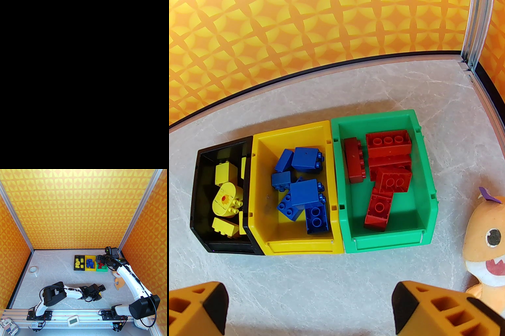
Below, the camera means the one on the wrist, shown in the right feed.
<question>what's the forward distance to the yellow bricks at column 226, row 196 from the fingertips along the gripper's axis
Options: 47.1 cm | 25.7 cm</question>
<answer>25.7 cm</answer>
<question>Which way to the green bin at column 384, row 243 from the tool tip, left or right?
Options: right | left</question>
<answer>right</answer>
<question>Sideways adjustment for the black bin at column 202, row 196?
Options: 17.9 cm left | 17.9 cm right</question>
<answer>17.9 cm left</answer>
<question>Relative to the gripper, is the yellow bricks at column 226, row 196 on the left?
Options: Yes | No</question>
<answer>Yes</answer>
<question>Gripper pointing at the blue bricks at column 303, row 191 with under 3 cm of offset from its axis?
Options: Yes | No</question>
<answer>No</answer>
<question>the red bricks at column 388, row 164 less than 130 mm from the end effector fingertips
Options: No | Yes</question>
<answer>No</answer>
